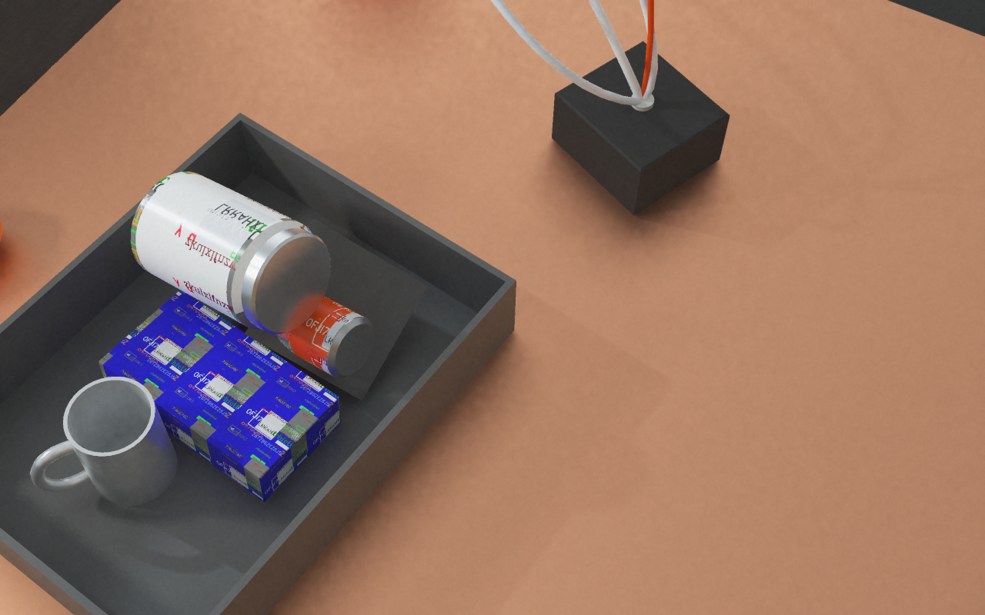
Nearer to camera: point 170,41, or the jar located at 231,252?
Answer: The jar located at 231,252
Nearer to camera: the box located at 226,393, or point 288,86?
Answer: The box located at 226,393
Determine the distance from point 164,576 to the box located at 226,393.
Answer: 147mm
